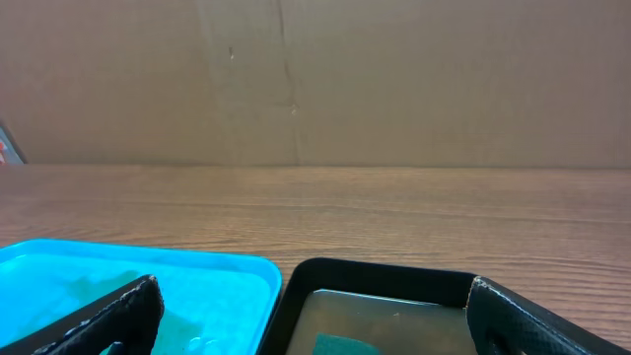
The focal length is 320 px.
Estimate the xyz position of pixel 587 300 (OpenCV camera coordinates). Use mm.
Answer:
(267, 121, 308)

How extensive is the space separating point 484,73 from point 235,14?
0.431 metres

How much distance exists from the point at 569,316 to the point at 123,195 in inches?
26.72

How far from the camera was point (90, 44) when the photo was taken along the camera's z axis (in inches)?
25.08

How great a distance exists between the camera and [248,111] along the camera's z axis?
632 millimetres

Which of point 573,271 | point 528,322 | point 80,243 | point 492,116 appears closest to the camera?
point 528,322

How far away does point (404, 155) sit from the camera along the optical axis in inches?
24.07

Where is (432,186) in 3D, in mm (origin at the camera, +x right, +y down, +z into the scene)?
(203, 18, 542)

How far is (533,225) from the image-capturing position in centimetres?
42.2

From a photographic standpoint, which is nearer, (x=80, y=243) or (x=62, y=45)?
(x=80, y=243)

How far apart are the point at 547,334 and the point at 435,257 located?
1.115 ft

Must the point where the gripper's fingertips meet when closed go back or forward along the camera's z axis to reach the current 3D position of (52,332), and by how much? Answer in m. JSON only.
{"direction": "back", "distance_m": 0.034}

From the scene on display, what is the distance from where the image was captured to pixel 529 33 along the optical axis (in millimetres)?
479

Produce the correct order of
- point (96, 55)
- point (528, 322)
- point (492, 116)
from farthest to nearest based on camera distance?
point (96, 55) → point (492, 116) → point (528, 322)

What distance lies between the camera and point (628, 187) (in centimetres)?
48.8

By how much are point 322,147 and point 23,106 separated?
72.5cm

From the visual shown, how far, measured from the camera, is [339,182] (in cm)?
58.5

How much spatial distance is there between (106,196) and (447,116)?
64.6cm

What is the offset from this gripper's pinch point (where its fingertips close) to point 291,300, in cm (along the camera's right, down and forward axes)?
(-2.0, 8.3, 20.8)

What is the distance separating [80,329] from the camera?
0.210ft

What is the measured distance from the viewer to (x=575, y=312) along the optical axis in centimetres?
29.8

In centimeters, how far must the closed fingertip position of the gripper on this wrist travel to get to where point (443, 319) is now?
25.4

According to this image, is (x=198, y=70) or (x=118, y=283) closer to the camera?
(x=118, y=283)

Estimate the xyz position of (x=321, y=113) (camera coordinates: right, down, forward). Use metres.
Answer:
(0.018, -0.118, 0.606)

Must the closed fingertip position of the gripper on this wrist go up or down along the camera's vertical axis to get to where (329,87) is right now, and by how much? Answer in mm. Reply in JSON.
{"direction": "up", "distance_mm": 196}

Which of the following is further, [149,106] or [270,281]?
[149,106]

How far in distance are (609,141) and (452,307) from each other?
0.462m
